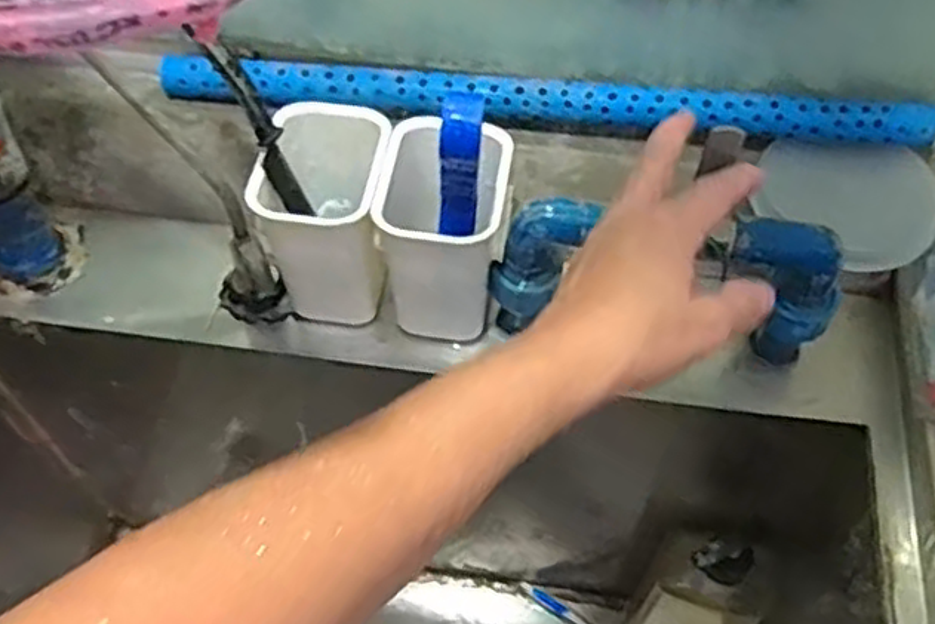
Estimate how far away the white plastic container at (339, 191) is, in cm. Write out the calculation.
Endpoints: (321, 102), (309, 321)
Real span ≈ 13.6 cm
Span in the image = √((321 - 309)² + (321 - 102)²) = 219 px
Focal length ≈ 910 px
Depth = focal length × real span / span in the image = 910 × 13.6 / 219 = 56.5 cm
